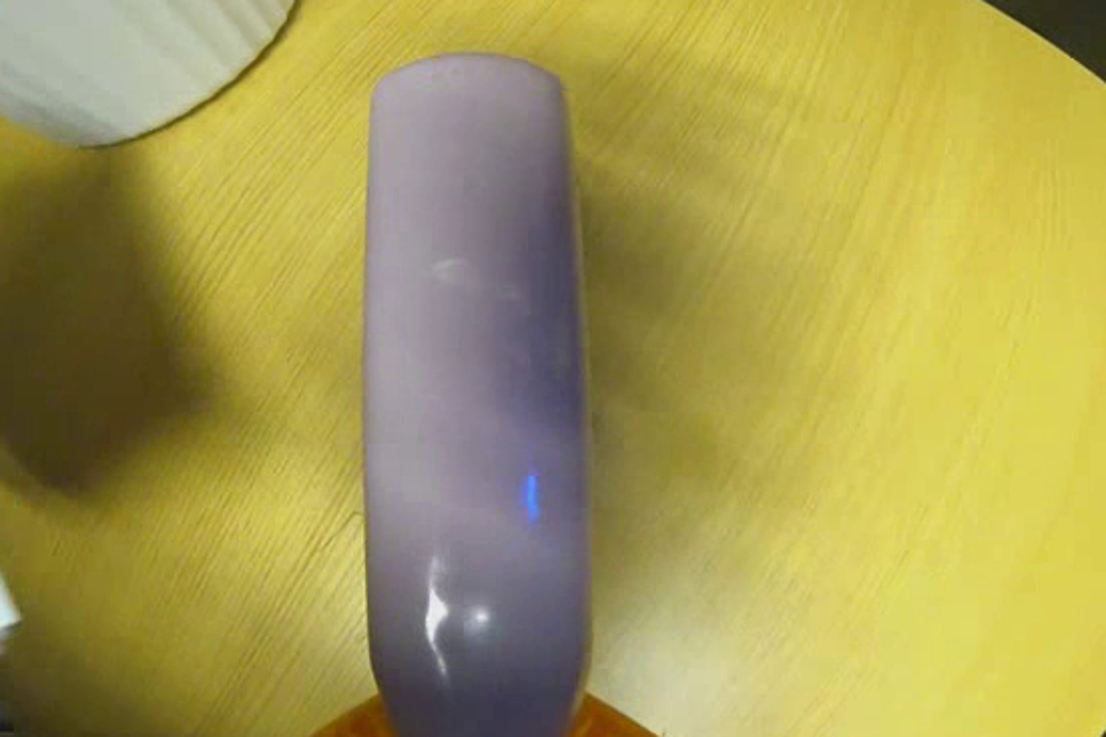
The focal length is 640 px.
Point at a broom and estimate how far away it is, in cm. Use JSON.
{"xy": [474, 408], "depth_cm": 8.5}
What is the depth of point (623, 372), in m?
0.140
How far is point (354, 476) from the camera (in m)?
0.149
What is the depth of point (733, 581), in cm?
13.7
